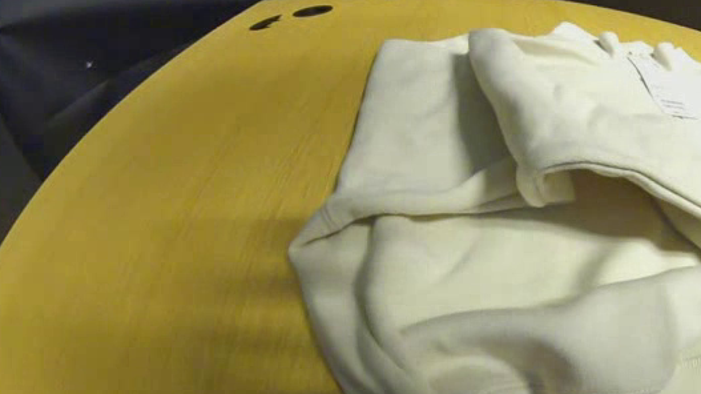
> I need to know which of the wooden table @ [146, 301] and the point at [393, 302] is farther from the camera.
The wooden table @ [146, 301] lies farther out.
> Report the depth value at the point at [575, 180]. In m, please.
I'd estimate 0.192 m.
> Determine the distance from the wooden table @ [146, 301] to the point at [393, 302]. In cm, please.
I'd say 13.6 cm.
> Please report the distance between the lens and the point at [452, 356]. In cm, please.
I'd estimate 13.6 cm.
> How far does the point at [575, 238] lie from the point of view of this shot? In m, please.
That's 0.175 m.
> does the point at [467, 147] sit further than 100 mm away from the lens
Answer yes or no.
Yes.
